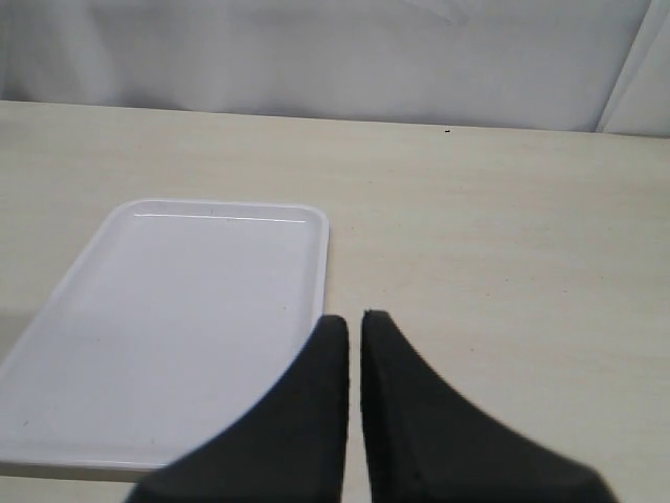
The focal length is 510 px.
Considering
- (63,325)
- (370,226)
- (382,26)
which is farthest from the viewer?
(382,26)

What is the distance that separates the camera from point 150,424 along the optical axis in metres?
0.33

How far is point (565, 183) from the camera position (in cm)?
60.8

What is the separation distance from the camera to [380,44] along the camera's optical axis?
67.5 centimetres

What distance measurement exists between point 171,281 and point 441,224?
0.877 feet

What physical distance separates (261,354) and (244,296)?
0.212 ft

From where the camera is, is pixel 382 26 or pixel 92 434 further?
pixel 382 26

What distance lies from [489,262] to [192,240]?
277mm

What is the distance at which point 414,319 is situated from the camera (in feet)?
1.36

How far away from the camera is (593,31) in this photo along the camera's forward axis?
2.103ft

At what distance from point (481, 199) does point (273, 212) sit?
23.0 cm

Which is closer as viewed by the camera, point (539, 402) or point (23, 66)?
point (539, 402)

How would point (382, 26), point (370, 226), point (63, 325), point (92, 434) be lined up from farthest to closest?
point (382, 26) → point (370, 226) → point (63, 325) → point (92, 434)

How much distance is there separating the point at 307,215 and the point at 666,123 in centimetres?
52.2

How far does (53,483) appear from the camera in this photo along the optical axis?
11.72 inches

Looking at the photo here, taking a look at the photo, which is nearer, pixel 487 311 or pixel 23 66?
pixel 487 311

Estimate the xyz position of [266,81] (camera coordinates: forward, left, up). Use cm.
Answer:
(71.9, 9.3, 21.0)

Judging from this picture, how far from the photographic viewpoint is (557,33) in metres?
0.65

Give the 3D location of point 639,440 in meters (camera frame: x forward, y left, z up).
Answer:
(0.334, -0.196, -0.133)

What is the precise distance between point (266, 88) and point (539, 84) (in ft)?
1.21

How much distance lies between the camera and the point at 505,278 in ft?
1.51

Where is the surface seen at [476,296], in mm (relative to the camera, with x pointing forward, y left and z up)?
(439, -122, -54)

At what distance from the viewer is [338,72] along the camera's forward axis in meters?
0.70
